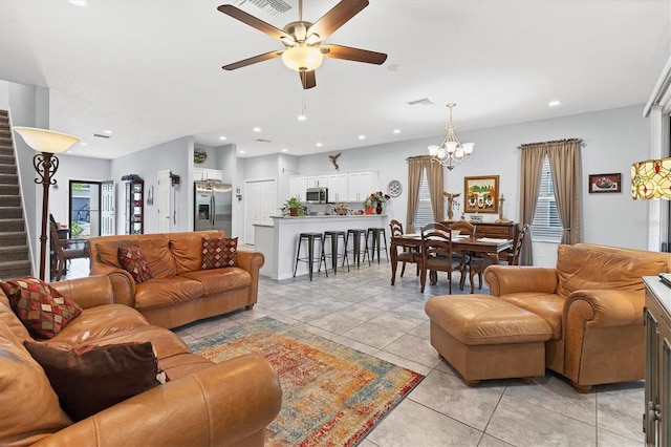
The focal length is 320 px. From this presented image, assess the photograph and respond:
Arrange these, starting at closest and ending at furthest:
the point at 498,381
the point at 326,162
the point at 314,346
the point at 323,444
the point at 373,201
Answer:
the point at 323,444 < the point at 498,381 < the point at 314,346 < the point at 373,201 < the point at 326,162

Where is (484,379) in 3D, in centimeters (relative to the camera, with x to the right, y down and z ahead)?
(101, 106, 216)

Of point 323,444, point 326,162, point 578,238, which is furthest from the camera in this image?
point 326,162

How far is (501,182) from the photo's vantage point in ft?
20.5

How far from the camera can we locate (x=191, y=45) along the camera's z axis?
10.6ft

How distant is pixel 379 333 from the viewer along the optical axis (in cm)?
309

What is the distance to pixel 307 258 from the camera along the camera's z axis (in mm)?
5895

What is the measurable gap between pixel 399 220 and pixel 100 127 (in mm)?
6696

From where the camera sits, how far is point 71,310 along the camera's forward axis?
208 cm

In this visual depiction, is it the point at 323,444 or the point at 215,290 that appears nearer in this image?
the point at 323,444

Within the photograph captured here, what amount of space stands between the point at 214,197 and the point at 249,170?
2464 mm

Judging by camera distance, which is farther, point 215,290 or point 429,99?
point 429,99

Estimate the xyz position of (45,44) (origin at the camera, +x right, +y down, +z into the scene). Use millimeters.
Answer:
(-2947, -1817, 3234)

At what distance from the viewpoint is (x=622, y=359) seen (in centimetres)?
207

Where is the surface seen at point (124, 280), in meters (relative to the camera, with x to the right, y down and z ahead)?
(-1.82, 0.49, 2.74)

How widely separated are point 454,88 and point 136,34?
372cm

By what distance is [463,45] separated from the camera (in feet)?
10.4

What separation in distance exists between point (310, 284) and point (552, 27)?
13.8 ft

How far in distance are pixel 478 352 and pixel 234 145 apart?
7630mm

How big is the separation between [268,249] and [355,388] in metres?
3.68

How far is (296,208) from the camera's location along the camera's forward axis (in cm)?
564

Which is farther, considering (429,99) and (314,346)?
(429,99)

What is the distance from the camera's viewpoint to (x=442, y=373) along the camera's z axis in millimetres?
2357
